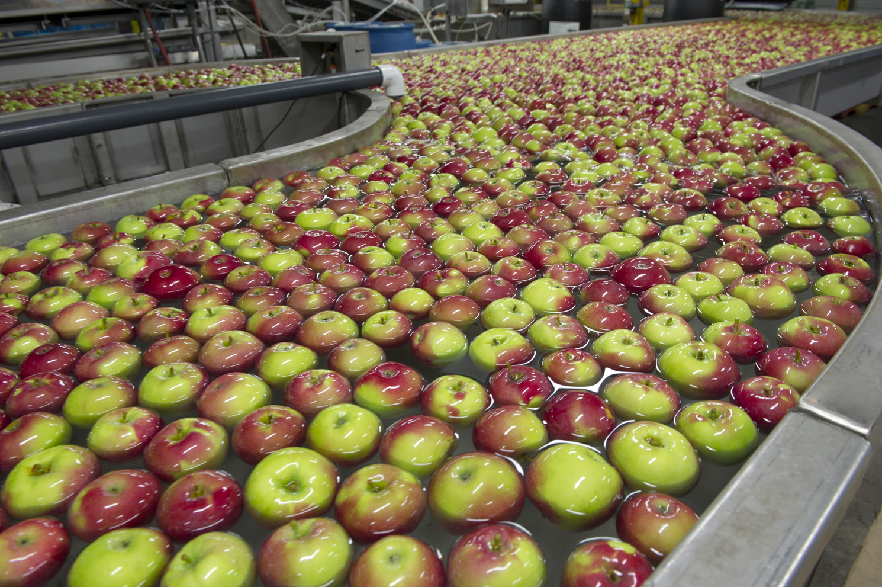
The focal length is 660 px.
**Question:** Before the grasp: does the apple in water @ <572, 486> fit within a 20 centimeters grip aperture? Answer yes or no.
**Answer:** Yes.

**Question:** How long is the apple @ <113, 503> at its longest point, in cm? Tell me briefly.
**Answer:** Best guess, 7.8 centimeters.

